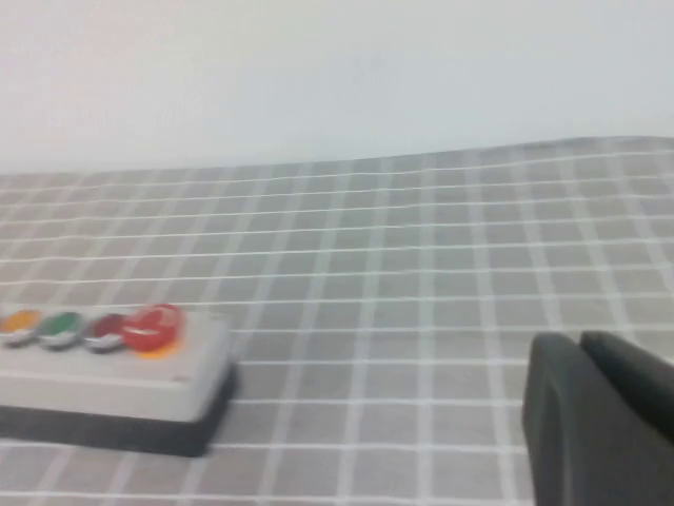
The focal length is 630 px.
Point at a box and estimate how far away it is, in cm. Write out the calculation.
Pixel: (116, 385)
Endpoints: (118, 449), (119, 314)
Apparent span = √((119 − 118)² + (449 − 314)²) = 135 px
Actual span ≈ 8.4 cm
Depth = focal length × actual span ÷ apparent span = 630 × 8.4 ÷ 135 = 39.2 cm
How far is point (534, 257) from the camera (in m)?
0.506
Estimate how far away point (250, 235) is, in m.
0.589
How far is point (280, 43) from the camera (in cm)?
62.0
